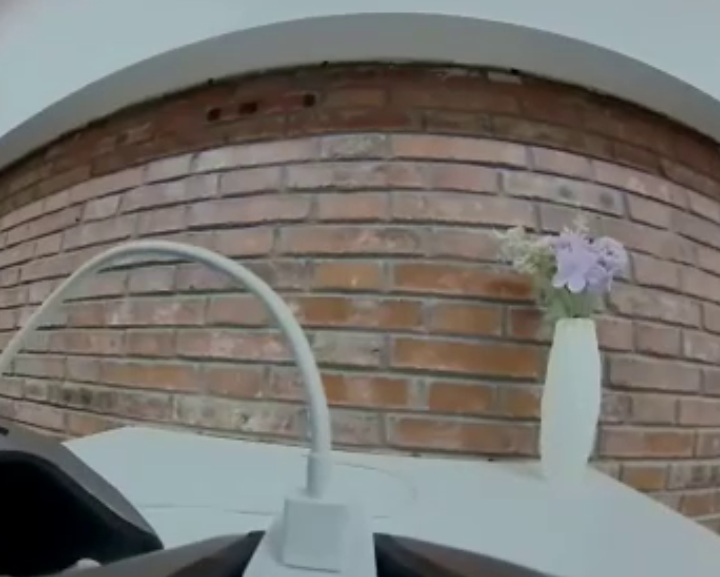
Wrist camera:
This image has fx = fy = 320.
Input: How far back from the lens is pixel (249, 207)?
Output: 56.0cm
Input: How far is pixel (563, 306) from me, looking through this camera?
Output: 40.0cm
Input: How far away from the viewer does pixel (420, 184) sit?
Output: 55.0cm
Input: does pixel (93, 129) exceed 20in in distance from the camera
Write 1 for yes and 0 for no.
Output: 1
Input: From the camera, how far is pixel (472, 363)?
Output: 47.4cm
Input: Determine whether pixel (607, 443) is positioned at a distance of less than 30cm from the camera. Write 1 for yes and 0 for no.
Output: 0
